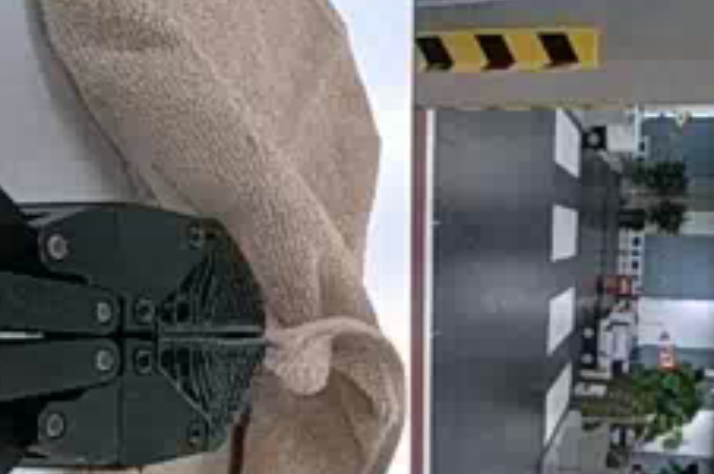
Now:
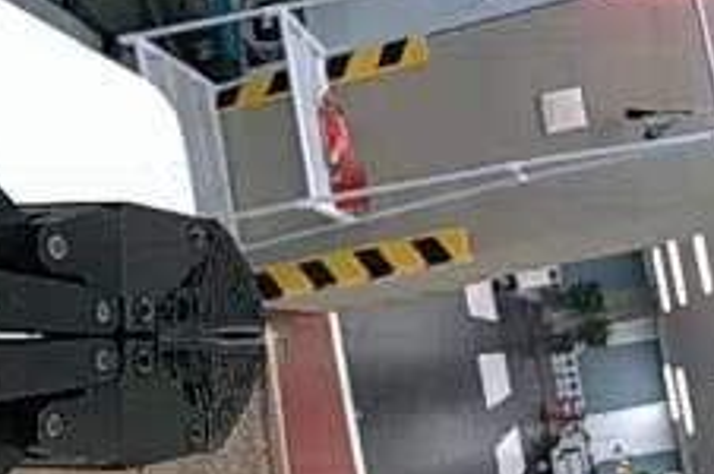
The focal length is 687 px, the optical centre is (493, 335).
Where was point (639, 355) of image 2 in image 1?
[708, 249]
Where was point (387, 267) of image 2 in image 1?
[507, 57]
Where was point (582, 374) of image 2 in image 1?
[646, 255]
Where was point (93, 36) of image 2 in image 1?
out of view
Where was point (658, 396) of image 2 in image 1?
out of view
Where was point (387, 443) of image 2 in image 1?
[455, 262]
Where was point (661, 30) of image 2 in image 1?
out of view
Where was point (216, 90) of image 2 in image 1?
out of view
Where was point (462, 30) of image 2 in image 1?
out of view
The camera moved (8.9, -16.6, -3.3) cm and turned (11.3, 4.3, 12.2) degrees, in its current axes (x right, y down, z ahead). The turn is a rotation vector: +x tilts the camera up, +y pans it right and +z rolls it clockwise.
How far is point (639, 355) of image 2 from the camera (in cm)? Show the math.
Same point in image 1: (708, 249)
Lens distortion: small
Corrected for the turn = (708, 249) rotated by (-11.3, -4.3, -12.2) degrees = (643, 348)
Parallax in y = 348 - 355 = -7 px, too small to triangulate
Depth ≈ 1047.9 cm
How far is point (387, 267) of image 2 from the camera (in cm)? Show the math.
Same point in image 1: (507, 57)
Lens distortion: small
Corrected for the turn = (507, 57) rotated by (-11.3, -4.3, -12.2) degrees = (414, 212)
Parallax in y = 212 - 267 = -55 px
Pixels from centre = 212 - 335 = -123 px
Depth = (focal length · move down - pixels from centre · move ahead) / parallax = (687 · (-16.6) - (-123) · (-3.3)) / (-55) = (-11404.2 - 405.9) / (-55) = -11810.1 / (-55) = 214.7 cm
